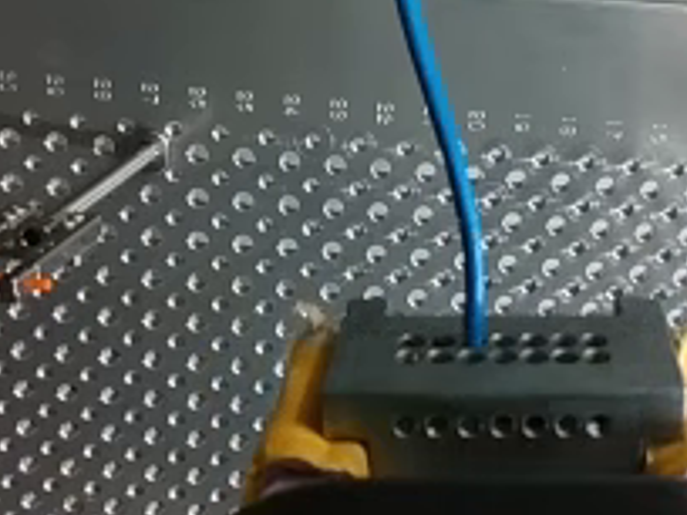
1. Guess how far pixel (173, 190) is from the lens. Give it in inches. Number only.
18.2
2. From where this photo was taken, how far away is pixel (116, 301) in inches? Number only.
19.0
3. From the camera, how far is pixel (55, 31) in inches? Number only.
17.5
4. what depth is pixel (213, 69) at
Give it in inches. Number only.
17.4
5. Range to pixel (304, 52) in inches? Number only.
17.1
